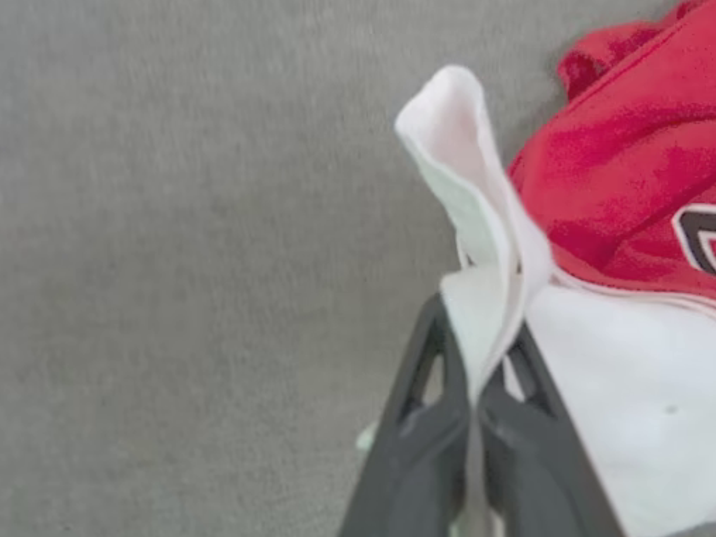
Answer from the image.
(1) Find the distance between point 369,221 and the camera. (Unit: centimeters) Roughly is fine. Don't use digits.
Solution: Twenty-seven centimetres
(2) What is the distance between the camera and point 554,17 (centimeters)? Roughly is fine. Don't use digits.
Solution: Twenty-seven centimetres
(3) how far is it point 217,258 to point 554,17
(Unit: centimeters) Roughly is fine. Don't use digits.
Solution: Seventeen centimetres
(4) Please tell me the depth of point 68,54 as seen from the camera. (Unit: centimeters) Roughly is fine. Don't use digits.
Solution: Thirty centimetres
